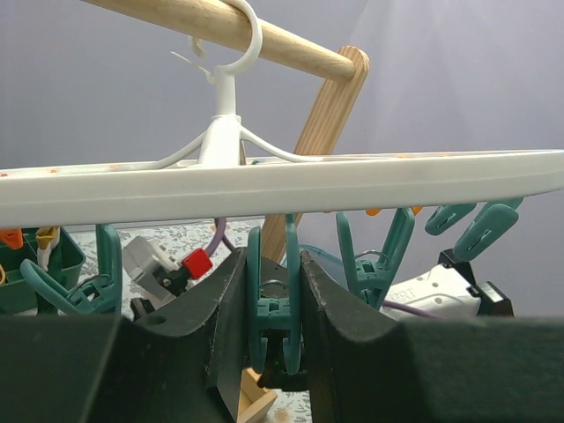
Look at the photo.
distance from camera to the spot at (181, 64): 78.4 cm
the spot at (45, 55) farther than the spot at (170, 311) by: 54.6 cm
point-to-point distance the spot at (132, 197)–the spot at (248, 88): 88.3 cm
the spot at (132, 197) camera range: 10.8 cm
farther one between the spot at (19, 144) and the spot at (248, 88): The spot at (248, 88)
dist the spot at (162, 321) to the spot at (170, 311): 0.7 cm
